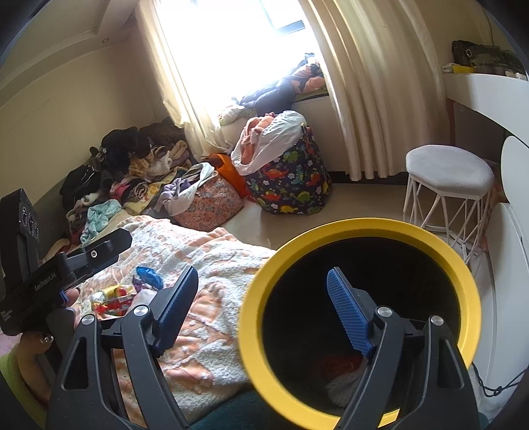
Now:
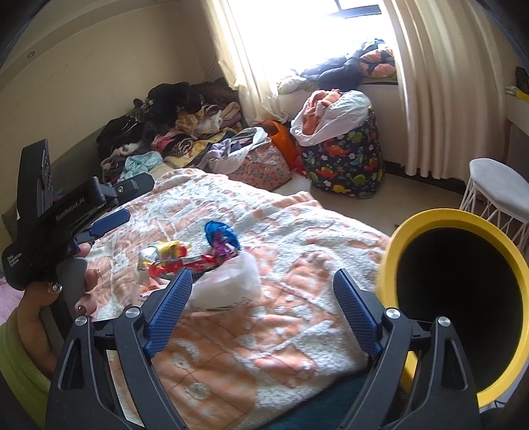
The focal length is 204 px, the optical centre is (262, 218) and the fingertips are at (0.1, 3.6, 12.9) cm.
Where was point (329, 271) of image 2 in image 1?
[221, 298]
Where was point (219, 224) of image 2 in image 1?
[143, 268]
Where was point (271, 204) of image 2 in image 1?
[188, 245]
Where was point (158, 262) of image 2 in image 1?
[102, 302]
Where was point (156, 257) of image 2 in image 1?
[104, 298]
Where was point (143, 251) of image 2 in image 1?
[94, 295]
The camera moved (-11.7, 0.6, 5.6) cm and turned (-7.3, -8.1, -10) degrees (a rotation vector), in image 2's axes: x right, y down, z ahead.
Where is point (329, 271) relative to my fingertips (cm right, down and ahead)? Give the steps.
Match in image 1: (221, 298)
Lens distortion: too large to triangulate
Depth ≈ 23.3 cm
Right of the camera ≈ 8.2 cm
Down from the camera ≈ 6.6 cm
From the fingertips = (right, down, depth) − fingertips = (8.2, 6.6, 23.3) − (0.1, 3.6, 12.9) = (8.1, 3.0, 10.4) cm
Would closing now pinch that exact spot? no
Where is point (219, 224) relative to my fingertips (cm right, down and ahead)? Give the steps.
Match in image 1: (143, 268)
Lens distortion: too large to triangulate
Depth ≈ 30.4 cm
Right of the camera ≈ -6.7 cm
Down from the camera ≈ 1.0 cm
From the fingertips = (right, down, depth) − fingertips = (-6.7, 1.0, 30.4) − (0.1, 3.6, 12.9) = (-6.8, -2.6, 17.5) cm
Would closing now pinch that exact spot? no
